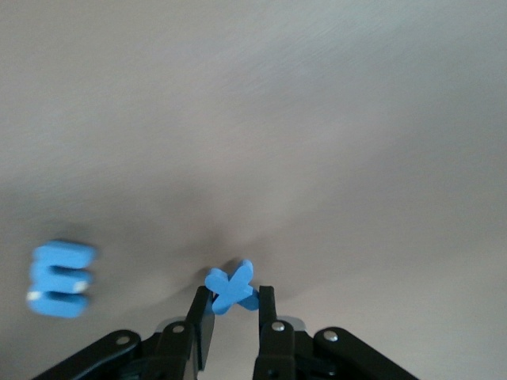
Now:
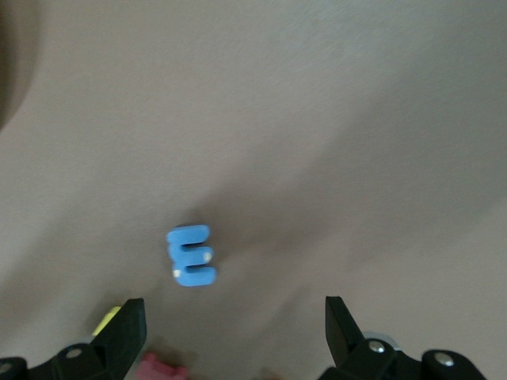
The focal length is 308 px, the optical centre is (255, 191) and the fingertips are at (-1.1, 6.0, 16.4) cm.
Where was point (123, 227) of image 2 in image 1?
out of view
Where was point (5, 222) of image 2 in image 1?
out of view
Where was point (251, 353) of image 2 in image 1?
out of view
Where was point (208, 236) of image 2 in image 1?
[89, 261]
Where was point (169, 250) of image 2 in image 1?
[32, 267]
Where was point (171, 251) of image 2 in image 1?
[34, 269]
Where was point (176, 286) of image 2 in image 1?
[24, 311]
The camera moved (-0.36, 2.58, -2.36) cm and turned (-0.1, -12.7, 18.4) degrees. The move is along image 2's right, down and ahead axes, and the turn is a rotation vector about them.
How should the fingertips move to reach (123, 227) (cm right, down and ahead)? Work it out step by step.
In image 1: out of view, so can't triangulate
Estimated depth ≈ 19.0 cm
Right of the camera = (x - centre x) · depth / focal length = (123 - 255) · 19.0 / 308 = -8.1 cm
Down from the camera = (y - centre y) · depth / focal length = (227 - 191) · 19.0 / 308 = 2.2 cm
From the fingertips = (right, down, depth) - fingertips = (-8.1, 2.2, 19.0) - (-1.1, 6.0, 16.4) = (-7.0, -3.8, 2.6) cm
If I closed now, would that point be between the fingertips? no
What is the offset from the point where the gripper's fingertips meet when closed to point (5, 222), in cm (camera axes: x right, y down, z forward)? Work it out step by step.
In image 1: out of view, so can't triangulate
Estimated depth ≈ 19.2 cm
Right of the camera ≈ -15.8 cm
Down from the camera ≈ 1.9 cm
From the fingertips = (right, down, depth) - fingertips = (-15.8, 1.9, 19.2) - (-1.1, 6.0, 16.4) = (-14.7, -4.1, 2.8) cm
If I closed now, would that point be between the fingertips? no
